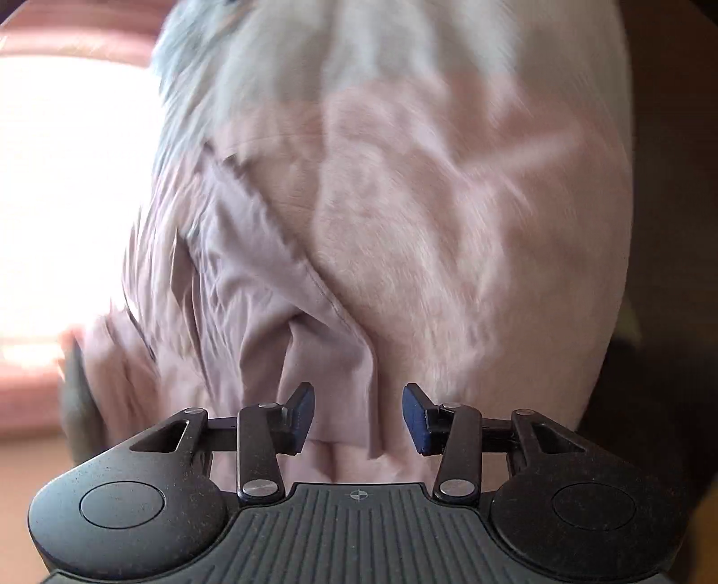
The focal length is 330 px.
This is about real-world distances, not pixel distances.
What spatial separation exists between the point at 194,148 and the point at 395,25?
35.6 cm

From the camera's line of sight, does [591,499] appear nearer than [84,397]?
Yes

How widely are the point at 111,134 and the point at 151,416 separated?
6.090 feet

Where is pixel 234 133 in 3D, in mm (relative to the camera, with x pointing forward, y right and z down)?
(296, -124, -183)

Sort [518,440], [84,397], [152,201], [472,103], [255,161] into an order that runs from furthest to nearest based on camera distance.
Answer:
[84,397] > [152,201] > [255,161] > [472,103] > [518,440]

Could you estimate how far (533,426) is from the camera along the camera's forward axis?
81 millimetres

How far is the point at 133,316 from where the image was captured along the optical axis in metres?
0.77

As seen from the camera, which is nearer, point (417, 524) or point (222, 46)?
point (417, 524)

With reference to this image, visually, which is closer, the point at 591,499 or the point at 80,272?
the point at 591,499

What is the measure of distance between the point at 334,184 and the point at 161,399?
603mm

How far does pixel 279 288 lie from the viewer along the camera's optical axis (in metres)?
0.24

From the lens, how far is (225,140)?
310mm

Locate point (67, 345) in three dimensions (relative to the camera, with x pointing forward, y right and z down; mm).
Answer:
(791, -925, 105)

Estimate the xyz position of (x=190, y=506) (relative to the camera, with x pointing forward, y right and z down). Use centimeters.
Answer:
(4.9, -3.0, 3.5)

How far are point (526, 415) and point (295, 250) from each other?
186mm

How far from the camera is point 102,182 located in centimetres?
142.8

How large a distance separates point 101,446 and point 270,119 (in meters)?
1.01

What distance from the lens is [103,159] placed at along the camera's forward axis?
1.43 metres

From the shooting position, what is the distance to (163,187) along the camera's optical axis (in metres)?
0.52

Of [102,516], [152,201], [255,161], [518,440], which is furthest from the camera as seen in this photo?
[152,201]

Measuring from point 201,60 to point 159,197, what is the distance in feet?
0.86

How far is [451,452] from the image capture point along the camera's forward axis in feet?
0.23

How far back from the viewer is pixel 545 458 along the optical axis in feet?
0.20
